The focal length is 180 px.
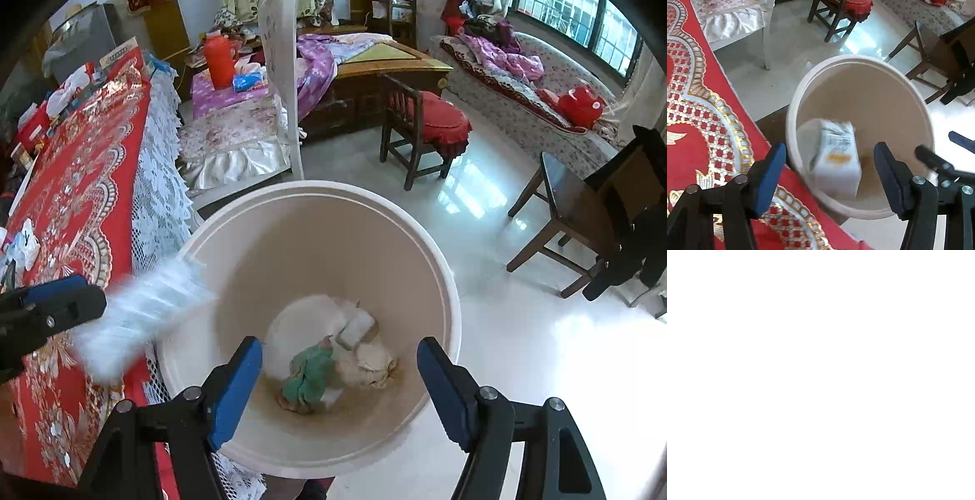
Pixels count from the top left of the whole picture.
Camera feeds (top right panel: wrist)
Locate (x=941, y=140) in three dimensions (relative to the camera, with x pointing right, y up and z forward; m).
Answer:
(1.061, -0.170, 1.311)

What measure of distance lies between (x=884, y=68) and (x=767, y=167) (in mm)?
275

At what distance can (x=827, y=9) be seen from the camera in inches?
47.84

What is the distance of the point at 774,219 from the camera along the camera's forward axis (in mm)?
142

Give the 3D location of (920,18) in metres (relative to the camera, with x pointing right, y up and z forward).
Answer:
(1.155, 1.201, 1.539)

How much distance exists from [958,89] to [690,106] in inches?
56.49

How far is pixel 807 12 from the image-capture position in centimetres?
131.0

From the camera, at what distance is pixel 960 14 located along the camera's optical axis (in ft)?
4.744

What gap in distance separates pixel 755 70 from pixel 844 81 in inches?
34.70

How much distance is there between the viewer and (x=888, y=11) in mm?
1755

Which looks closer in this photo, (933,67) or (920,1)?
(933,67)

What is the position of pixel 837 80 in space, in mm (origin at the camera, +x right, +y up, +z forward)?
(29, 78, 303)

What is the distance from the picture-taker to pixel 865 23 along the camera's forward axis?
1515 millimetres

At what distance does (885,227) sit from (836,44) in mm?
1353

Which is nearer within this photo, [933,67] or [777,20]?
[933,67]

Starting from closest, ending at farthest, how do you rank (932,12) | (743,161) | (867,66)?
(743,161) < (867,66) < (932,12)

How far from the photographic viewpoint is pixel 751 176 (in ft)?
0.275

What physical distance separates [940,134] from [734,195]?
1670 millimetres

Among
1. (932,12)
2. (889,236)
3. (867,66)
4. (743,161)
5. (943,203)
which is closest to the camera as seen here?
(943,203)

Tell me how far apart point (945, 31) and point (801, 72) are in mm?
1674

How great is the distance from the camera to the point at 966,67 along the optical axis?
35.83 inches

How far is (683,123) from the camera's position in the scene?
5.45 inches
